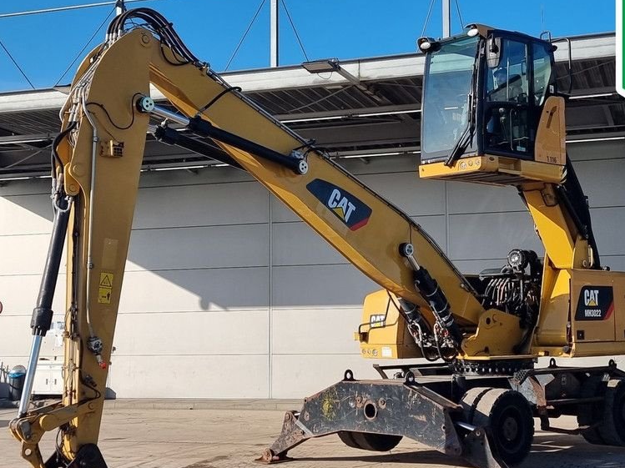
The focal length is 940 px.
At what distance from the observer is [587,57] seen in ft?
49.4

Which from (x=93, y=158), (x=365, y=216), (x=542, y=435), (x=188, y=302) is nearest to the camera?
(x=93, y=158)

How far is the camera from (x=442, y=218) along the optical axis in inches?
785

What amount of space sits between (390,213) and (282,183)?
5.10 ft

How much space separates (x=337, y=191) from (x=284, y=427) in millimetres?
3090

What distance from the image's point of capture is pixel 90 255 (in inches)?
349

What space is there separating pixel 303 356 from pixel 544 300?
9.25m

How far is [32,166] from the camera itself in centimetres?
2299

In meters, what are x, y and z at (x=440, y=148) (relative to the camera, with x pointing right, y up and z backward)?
(1.54, 1.03, -11.24)

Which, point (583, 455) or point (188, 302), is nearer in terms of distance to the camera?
point (583, 455)

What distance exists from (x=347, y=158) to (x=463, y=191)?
275 centimetres

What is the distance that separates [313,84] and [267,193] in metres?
5.34

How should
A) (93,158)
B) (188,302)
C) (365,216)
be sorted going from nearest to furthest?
1. (93,158)
2. (365,216)
3. (188,302)

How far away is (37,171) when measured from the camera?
22.9 metres

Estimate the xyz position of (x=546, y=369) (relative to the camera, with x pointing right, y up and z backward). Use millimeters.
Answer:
(3018, -1750, -12007)

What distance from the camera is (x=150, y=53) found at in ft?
32.2

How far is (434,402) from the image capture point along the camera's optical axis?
10262 millimetres

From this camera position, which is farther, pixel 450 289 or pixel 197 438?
pixel 197 438

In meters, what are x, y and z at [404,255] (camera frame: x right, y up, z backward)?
(1.13, -0.27, -11.51)

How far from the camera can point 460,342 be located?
1172 centimetres

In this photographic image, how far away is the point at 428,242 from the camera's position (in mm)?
11815

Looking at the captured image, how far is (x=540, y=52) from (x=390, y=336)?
405cm

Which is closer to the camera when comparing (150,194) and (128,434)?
(128,434)
